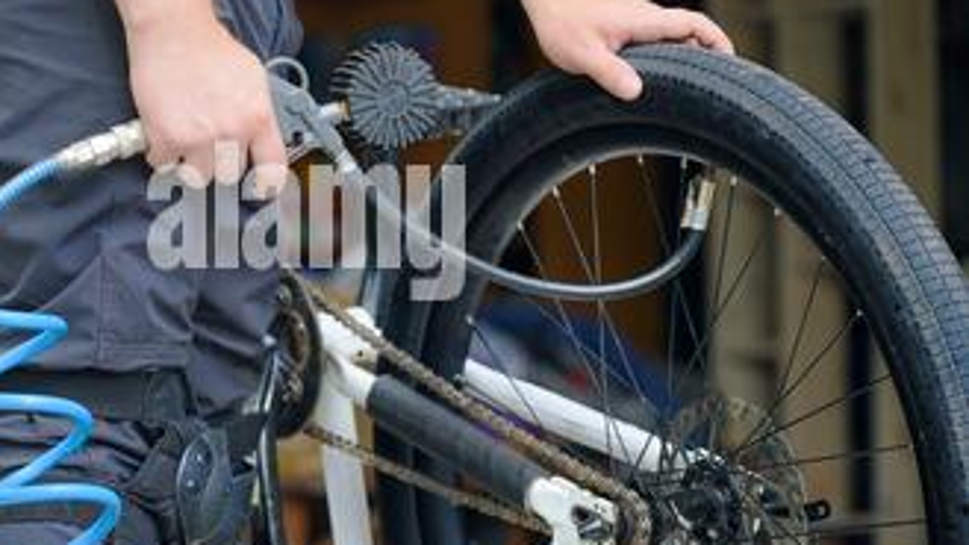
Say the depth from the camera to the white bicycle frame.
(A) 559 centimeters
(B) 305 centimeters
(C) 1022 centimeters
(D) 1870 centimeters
B
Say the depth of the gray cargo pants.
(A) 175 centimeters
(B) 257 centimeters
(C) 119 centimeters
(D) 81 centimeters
B
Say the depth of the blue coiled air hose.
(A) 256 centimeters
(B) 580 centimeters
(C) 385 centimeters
A
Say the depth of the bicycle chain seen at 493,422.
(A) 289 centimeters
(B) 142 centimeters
A
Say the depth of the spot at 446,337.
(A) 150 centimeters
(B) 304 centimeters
B
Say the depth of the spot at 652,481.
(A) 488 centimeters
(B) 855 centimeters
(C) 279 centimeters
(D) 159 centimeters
C
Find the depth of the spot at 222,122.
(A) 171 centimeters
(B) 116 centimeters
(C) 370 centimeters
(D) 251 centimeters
D
